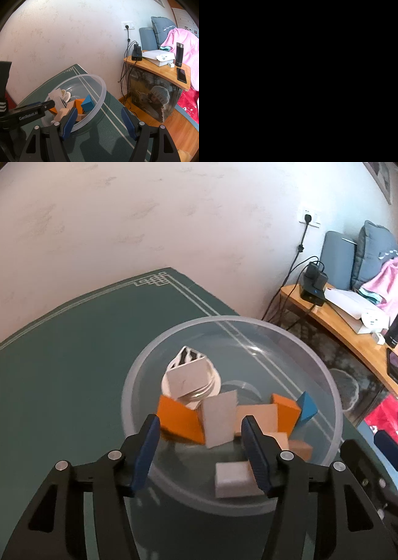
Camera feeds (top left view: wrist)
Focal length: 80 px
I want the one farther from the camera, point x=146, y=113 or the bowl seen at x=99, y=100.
point x=146, y=113
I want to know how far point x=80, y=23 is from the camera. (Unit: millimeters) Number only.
417
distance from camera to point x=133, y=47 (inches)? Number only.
27.2
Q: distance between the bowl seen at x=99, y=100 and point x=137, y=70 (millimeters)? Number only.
566
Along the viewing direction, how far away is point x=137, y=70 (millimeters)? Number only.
594
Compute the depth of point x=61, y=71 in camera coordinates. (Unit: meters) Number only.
0.539
